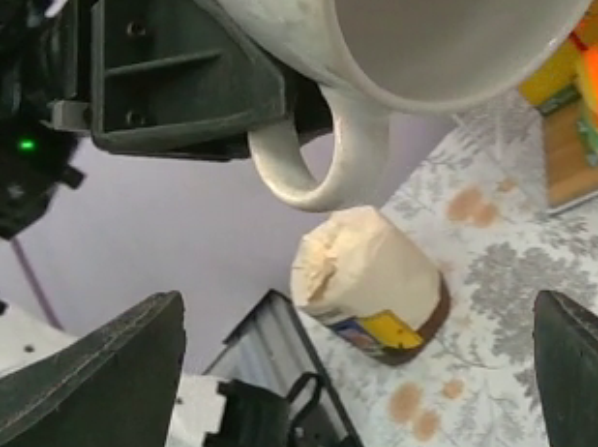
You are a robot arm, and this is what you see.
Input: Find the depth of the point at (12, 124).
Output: 36.2 centimetres.
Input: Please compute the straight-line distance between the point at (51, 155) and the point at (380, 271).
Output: 35.7 centimetres.
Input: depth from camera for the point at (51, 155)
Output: 37.2 centimetres.
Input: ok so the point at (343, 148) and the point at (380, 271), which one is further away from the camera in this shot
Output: The point at (380, 271).
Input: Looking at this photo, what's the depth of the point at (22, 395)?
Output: 9.4 centimetres.
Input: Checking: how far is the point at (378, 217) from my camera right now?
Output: 68.2 centimetres.
